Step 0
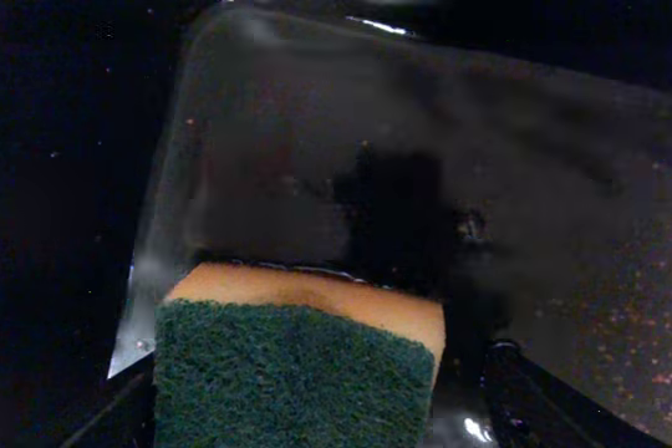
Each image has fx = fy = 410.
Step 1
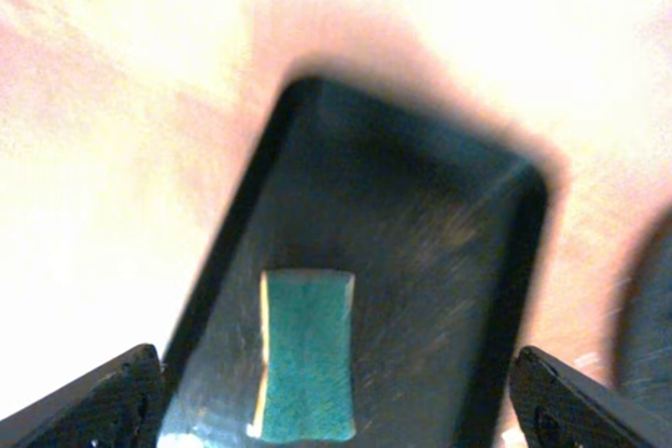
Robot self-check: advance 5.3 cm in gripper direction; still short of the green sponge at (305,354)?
Yes
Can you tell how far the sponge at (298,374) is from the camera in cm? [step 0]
7.6
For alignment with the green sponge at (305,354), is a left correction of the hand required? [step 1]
Yes
